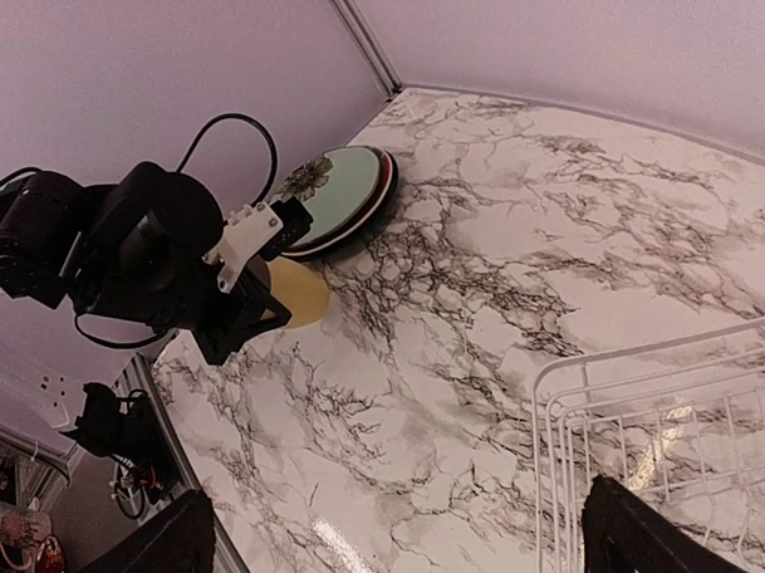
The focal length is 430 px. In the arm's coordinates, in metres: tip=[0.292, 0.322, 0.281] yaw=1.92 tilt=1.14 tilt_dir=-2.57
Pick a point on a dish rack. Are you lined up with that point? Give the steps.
Dish rack: pixel (691, 420)
Spot straight below the gripper: (539, 547)
Offset right in the image: about 0.142 m
Offset up in the image: about 0.074 m
Image right, in the arm's axes = (cos(yaw), sin(yaw)) = (cos(1.92), sin(1.92)) = (-0.342, 0.940)
Image up, in the arm's axes = (-sin(yaw), cos(yaw)) = (-0.940, -0.342)
Move = offset right * image right + offset up * image up = 0.142 * (-0.342, 0.940) + 0.074 * (-0.940, -0.342) = (-0.118, 0.108) m
Target = tip + move = (0.292, 0.322) + (-0.118, 0.108) = (0.174, 0.430) m
Length of the move = sqrt((-0.118)^2 + 0.108^2) = 0.160 m
Lined up (within 0.02 m)? 0.160 >= 0.02, so no
